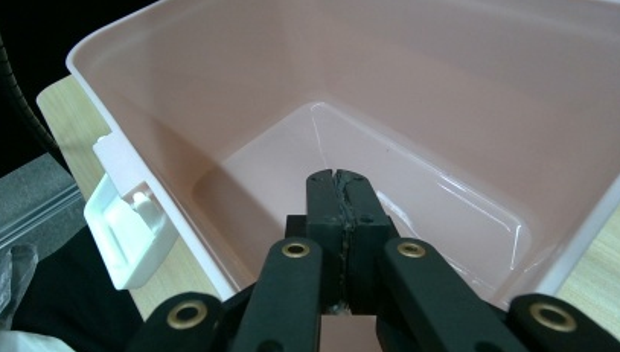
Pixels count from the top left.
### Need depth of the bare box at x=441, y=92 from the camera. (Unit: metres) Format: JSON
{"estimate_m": 0.189}

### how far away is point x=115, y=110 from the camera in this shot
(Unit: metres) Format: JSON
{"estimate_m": 0.189}

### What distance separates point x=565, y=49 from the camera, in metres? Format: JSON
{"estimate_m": 0.130}

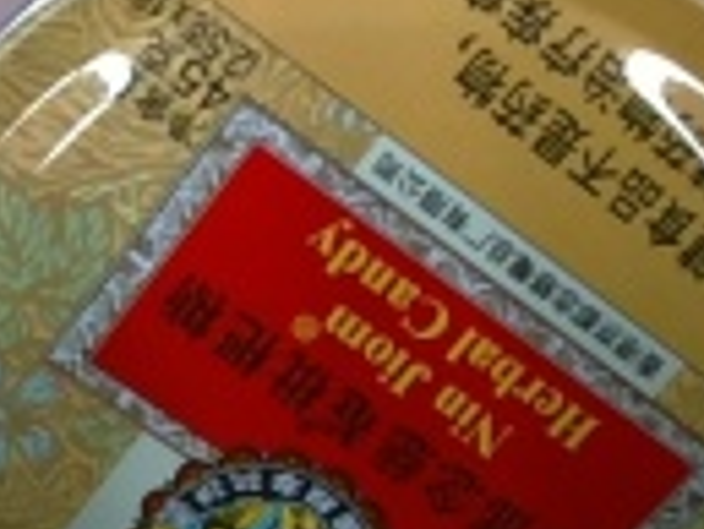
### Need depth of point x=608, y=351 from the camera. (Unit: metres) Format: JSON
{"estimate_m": 0.068}

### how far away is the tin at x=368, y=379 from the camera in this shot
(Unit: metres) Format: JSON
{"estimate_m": 0.067}

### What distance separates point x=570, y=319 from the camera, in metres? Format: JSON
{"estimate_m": 0.067}

